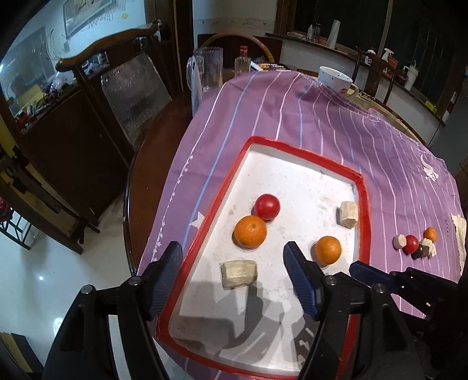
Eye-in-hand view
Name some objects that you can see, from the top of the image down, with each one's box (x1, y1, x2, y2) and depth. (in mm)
1. glass bottle with red cap: [234, 45, 251, 77], 482 mm
2. clear glass pitcher: [186, 47, 223, 115], 409 mm
3. white mug: [318, 66, 359, 99], 333 mm
4. purple striped tablecloth: [139, 71, 462, 380], 350 mm
5. white tray with red rim: [157, 137, 370, 379], 151 mm
6. red tomato: [254, 194, 280, 221], 205 mm
7. orange fruit: [233, 215, 267, 248], 185 mm
8. orange fruit: [315, 236, 342, 265], 173 mm

